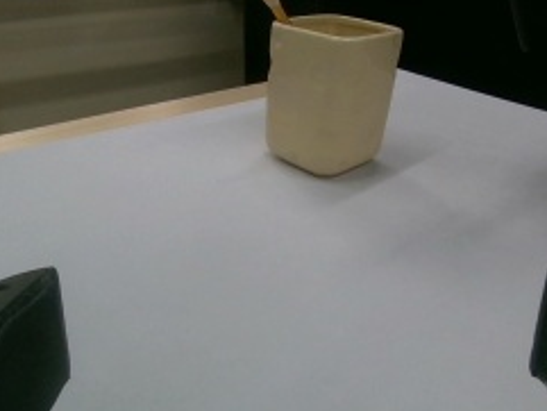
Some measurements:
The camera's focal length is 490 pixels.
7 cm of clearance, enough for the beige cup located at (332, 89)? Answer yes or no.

no

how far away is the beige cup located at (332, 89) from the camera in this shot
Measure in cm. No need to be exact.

The distance between the lens and the beige cup located at (332, 89) is 36 cm.

